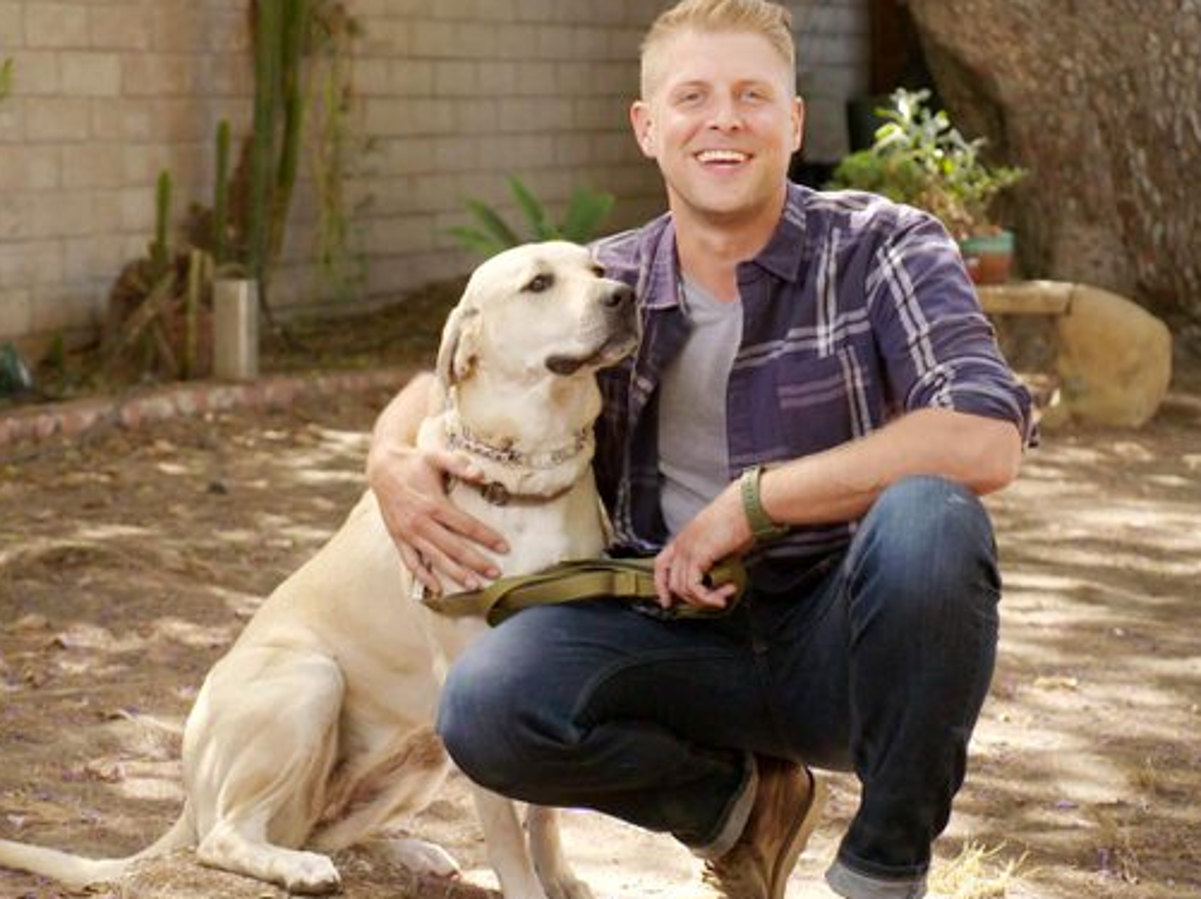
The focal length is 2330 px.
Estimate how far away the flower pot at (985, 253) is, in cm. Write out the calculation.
Edge pixels: (990, 229), (990, 284)
Real size ≈ 22.1 cm
Size in the image = 284 − 229 = 55 px
Distance from the camera = focal length × real size / size in the image = 2330 × 22.1 / 55 = 936.2 cm
